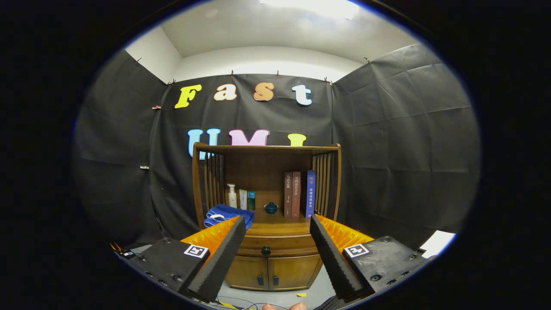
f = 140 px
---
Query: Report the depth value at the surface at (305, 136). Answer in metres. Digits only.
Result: 1.176
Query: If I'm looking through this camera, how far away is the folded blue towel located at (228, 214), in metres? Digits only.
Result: 0.531
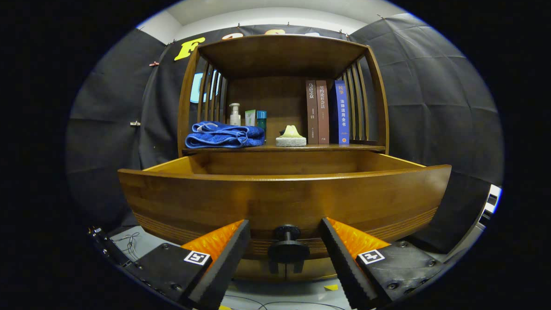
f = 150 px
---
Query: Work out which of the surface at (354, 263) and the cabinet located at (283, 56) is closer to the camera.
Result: surface at (354, 263)
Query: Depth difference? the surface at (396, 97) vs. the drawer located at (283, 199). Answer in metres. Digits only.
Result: 0.509
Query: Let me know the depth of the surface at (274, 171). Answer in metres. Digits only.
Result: 0.388
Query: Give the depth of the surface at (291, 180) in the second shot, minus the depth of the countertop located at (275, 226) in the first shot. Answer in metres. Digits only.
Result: -0.422
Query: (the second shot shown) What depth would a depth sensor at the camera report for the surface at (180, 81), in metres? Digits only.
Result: 0.914
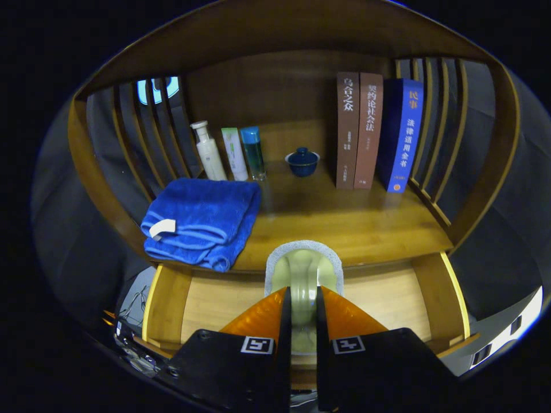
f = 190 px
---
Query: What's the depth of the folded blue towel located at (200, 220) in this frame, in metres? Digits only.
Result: 0.256
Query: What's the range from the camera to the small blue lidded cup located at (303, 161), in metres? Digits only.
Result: 0.378
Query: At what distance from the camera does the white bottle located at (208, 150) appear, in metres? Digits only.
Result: 0.374
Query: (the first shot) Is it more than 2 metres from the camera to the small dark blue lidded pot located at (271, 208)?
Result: no
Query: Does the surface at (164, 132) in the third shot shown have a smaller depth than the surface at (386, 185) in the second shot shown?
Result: no
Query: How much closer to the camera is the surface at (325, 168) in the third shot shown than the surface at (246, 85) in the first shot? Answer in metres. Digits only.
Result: 0.763
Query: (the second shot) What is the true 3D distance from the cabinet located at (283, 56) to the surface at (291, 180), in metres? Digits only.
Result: 0.533
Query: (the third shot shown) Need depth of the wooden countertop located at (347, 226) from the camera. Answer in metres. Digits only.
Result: 0.280
